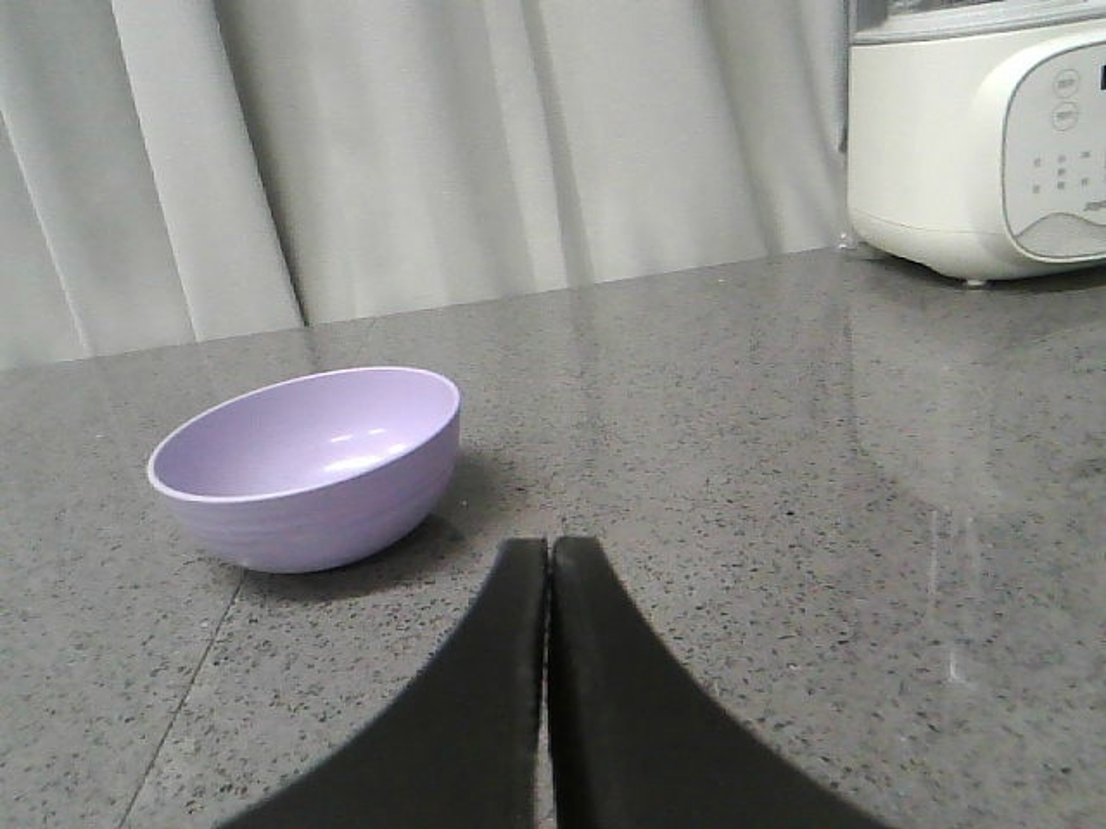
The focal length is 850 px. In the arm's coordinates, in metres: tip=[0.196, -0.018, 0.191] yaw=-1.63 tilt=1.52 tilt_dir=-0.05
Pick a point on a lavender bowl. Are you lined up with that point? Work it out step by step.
Lavender bowl: at (279, 499)
Going straight down, the gripper lands: below the picture
Offset right in the picture ≈ -0.108 m
Offset up in the picture ≈ 0.175 m
Picture right, in the arm's axes = (cos(yaw), sin(yaw)) = (cos(-1.63), sin(-1.63)) = (-0.059, -0.998)
Picture up, in the arm's axes = (-sin(yaw), cos(yaw)) = (0.998, -0.059)
Move = offset right · picture right + offset up · picture up = -0.108 · (-0.059, -0.998) + 0.175 · (0.998, -0.059) = (0.181, 0.097) m
Goal = tip + move = (0.196, -0.018) + (0.181, 0.097) = (0.377, 0.079) m
Length of the move = √(0.181² + 0.097²) = 0.205 m
Lined up (within 0.02 m)? 0.205 ≥ 0.02, so no
